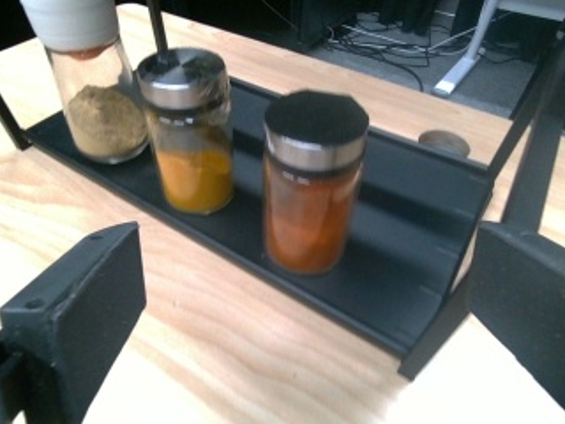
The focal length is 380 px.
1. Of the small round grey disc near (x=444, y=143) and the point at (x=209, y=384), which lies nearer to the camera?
the point at (x=209, y=384)
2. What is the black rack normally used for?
It is normally used to hold and organize small items such as jars.
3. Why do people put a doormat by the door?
It lets people wipe dirt and water off their shoes before coming inside.
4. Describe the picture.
Three glass jars of differently coloured powders sit on a black rack on a wooden table, with dark gripper jaws at the sides and cables on the floor behind.
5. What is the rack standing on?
It is standing on a light wooden tabletop.
